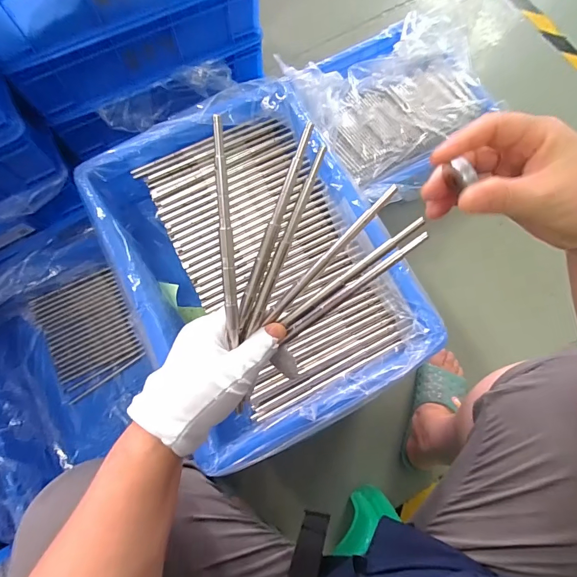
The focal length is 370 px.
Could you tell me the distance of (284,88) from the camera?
1.628 feet

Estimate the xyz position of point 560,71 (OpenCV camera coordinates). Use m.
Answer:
(0.658, -0.526, 0.902)

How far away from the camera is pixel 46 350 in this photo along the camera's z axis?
715 mm

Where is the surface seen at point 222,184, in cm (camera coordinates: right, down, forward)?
(-4.3, -6.7, 24.0)

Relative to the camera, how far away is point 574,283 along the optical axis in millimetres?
264

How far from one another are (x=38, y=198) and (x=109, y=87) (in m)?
0.211

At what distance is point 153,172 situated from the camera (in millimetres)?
501

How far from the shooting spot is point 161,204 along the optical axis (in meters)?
0.494

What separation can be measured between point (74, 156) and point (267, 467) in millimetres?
642

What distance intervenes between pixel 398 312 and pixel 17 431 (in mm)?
607

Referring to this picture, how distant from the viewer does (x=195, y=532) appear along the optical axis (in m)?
0.321

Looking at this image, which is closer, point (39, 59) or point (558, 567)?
point (558, 567)

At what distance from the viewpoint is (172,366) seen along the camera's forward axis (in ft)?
0.885

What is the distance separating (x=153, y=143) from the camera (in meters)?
0.485

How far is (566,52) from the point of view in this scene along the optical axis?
89.7cm

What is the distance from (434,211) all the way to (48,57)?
0.577 meters

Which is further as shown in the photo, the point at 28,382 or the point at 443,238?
the point at 443,238

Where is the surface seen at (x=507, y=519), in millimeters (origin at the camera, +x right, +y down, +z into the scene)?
(196, 207, 333)

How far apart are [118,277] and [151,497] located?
26.2 cm

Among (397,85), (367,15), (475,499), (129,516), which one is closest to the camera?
(129,516)

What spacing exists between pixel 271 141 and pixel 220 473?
1.383 feet

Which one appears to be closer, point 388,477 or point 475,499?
point 475,499

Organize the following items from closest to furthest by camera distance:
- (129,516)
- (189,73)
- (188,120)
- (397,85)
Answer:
1. (129,516)
2. (188,120)
3. (189,73)
4. (397,85)
